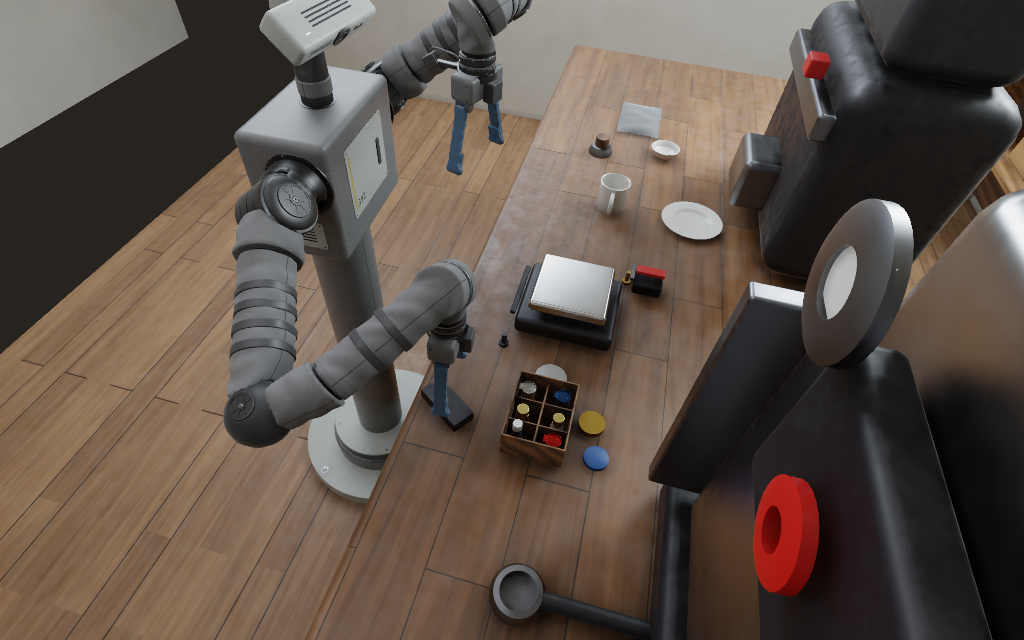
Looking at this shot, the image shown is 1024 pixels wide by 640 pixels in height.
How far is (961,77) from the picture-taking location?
1.026 m

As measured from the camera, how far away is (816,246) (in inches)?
50.44

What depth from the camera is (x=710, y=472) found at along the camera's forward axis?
830mm

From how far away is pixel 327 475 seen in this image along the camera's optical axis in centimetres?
186.7

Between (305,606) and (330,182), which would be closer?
(330,182)

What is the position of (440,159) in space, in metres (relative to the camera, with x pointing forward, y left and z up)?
(3.274, 0.432, 0.969)

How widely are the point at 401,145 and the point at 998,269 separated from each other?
334.5 cm

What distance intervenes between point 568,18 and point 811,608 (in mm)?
3425

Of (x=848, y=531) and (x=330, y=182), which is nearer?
(x=848, y=531)

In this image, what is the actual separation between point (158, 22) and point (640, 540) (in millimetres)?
4759

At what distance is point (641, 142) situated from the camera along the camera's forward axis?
180.6cm

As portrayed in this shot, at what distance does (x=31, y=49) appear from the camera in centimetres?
312.3

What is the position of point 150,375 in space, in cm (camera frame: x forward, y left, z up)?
(214.5, 143.0, -22.0)

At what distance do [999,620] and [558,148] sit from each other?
1.641 m

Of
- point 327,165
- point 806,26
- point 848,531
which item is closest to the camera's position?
point 848,531

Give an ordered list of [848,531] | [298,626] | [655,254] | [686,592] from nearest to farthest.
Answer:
[848,531]
[686,592]
[655,254]
[298,626]

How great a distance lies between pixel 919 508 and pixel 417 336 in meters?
0.639

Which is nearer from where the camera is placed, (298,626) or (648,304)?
(648,304)

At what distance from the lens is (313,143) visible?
959 mm

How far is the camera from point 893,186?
3.722 feet

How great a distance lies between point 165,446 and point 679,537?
6.131 ft

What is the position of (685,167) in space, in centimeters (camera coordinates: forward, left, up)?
(172.1, -55.1, 48.4)

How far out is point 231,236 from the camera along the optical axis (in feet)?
8.888
